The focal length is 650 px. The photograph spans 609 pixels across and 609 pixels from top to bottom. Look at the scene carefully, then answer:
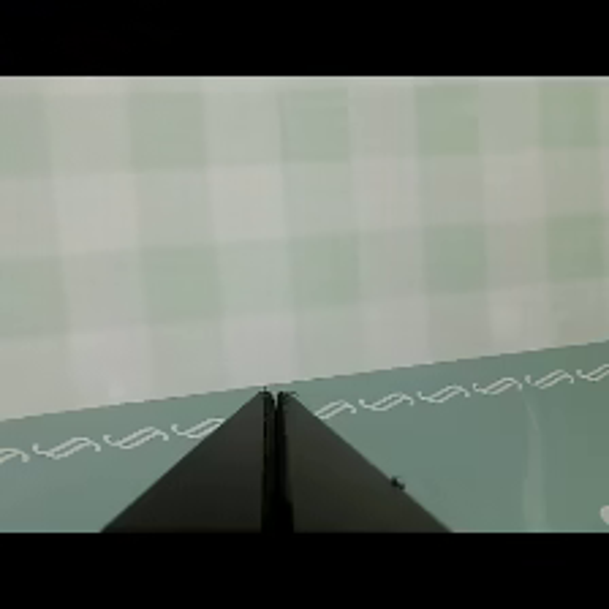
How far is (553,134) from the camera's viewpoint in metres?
0.388

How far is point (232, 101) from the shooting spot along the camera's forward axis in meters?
0.342

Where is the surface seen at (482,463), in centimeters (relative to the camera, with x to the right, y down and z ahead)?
(11.8, 8.8, 38.8)

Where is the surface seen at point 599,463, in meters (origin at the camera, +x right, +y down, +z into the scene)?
(0.197, 0.093, 0.407)

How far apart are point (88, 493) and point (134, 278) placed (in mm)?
112

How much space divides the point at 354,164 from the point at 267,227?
0.060 metres

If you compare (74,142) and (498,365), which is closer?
(74,142)

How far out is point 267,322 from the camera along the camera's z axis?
352mm

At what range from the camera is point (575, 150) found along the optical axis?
39.2cm

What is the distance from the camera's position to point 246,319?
0.349 metres

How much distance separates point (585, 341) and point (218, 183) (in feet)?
0.796

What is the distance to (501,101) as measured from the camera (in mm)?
378

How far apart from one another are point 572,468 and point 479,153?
201mm

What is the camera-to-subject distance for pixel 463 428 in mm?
384

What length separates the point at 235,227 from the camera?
34.6cm

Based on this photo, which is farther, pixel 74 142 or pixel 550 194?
pixel 550 194

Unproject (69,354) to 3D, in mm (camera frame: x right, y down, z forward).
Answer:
(-108, 20, 328)

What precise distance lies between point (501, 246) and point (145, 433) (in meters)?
0.229

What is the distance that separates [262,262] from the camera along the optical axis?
35.0 centimetres

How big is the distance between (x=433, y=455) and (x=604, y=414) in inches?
4.63
